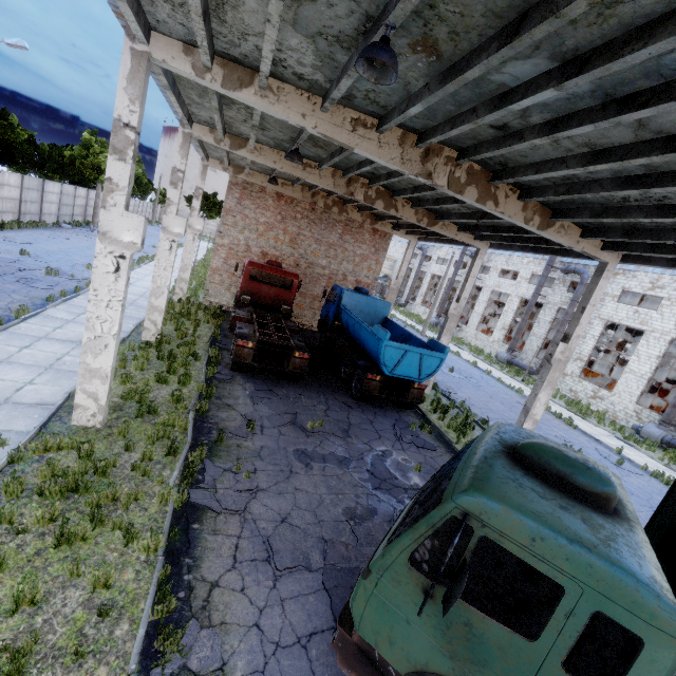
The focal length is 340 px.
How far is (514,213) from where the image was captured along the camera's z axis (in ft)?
29.4

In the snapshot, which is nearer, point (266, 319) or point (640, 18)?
point (640, 18)

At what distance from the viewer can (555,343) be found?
433 inches

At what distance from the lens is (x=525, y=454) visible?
3.95 m

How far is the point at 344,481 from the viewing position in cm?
869

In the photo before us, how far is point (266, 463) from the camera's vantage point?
8.41 metres

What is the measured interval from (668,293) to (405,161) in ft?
88.9

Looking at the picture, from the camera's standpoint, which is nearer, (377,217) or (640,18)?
(640,18)

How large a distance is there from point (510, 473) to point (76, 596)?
5.85 metres

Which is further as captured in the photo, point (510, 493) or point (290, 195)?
point (290, 195)

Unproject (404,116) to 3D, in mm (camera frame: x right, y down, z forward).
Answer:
(1220, -4089, 6246)

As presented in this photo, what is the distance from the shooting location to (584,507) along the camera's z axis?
341 cm

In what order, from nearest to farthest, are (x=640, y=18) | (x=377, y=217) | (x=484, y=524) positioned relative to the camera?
(x=484, y=524) < (x=640, y=18) < (x=377, y=217)

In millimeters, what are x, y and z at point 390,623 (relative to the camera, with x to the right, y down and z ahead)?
(559, 3054, 3613)

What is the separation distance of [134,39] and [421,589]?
9.22 m

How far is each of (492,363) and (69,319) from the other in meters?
32.2

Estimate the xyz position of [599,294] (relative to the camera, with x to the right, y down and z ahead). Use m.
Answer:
(8.24, -1.38, 10.65)

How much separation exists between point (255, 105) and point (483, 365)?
28374mm

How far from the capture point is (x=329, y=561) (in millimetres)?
6285

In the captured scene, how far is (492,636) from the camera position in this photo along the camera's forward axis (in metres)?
3.07

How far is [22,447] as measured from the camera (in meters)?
6.31

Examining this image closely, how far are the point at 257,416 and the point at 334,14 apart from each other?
9134mm

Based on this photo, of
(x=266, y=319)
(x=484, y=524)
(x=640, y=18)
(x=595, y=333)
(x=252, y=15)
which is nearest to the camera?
(x=484, y=524)
